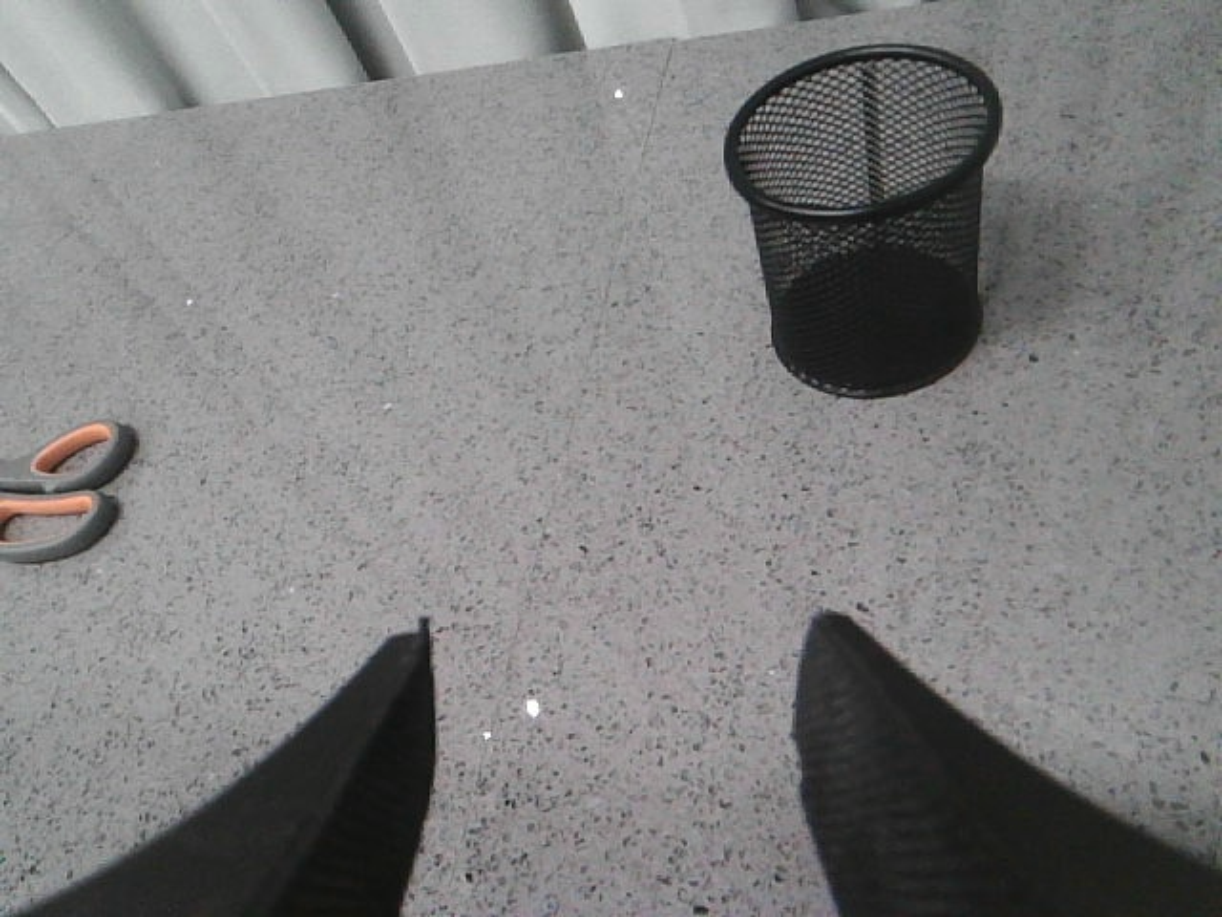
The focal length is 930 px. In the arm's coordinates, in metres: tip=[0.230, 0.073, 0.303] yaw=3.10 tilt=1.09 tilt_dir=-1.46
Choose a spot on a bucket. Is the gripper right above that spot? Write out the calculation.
Bucket: pixel (869, 218)
Going straight down, the gripper lands: below the picture
Offset right in the picture ≈ 0.058 m
Offset up in the picture ≈ 0.183 m
Picture right, in the arm's axes = (cos(yaw), sin(yaw)) = (cos(3.10), sin(3.10)) = (-0.999, 0.042)
Picture up, in the arm's axes = (-sin(yaw), cos(yaw)) = (-0.042, -0.999)
Move = offset right × picture right + offset up × picture up = 0.058 × (-0.999, 0.042) + 0.183 × (-0.042, -0.999) = (-0.066, -0.180) m
Target = tip + move = (0.230, 0.073) + (-0.066, -0.180) = (0.164, -0.107) m
Distance to move = √((-0.066)² + (-0.180)²) = 0.192 m
Lined up (within 0.02 m)? 0.192 ≥ 0.02, so no
